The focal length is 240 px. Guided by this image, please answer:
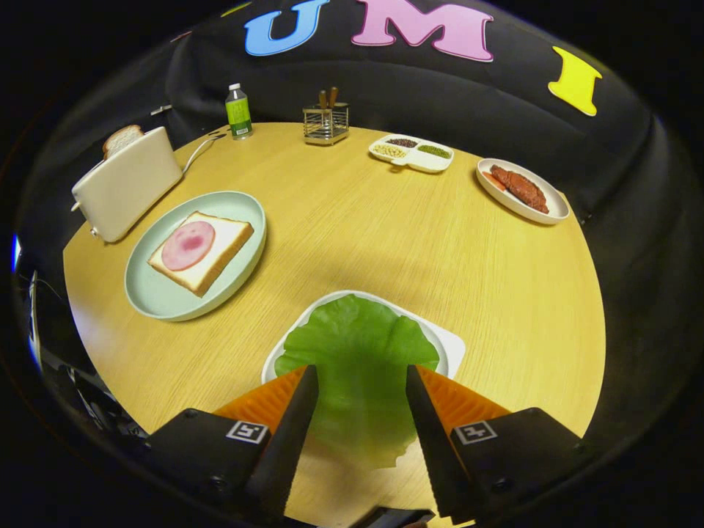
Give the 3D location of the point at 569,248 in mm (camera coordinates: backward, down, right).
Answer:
(-276, -35, 358)

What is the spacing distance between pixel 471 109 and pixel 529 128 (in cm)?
16.0

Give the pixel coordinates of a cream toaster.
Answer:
(128, 183)

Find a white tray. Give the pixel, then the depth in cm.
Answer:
(451,344), 19.1 cm

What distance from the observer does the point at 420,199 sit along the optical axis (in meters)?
0.346

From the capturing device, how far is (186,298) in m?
0.210

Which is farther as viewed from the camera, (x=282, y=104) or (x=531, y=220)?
(x=282, y=104)

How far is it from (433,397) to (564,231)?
427mm

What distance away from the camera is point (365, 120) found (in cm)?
56.5

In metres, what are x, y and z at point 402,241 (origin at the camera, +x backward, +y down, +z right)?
(-0.286, -0.031, 0.060)

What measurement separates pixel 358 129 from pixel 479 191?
0.386 m

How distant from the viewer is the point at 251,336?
0.659 ft

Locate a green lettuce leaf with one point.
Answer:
[363,344]

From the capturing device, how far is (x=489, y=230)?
29.9 centimetres

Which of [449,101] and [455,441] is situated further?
[449,101]

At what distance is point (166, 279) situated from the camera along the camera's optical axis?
0.223 meters

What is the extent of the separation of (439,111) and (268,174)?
0.453m

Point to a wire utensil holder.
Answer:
(325, 121)

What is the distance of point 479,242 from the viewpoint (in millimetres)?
283

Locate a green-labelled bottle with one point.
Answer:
(237, 109)

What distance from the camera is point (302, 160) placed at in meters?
0.432

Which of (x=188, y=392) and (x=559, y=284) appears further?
(x=559, y=284)

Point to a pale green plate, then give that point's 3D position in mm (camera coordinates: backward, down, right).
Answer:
(163, 297), at (-207, 39, -213)
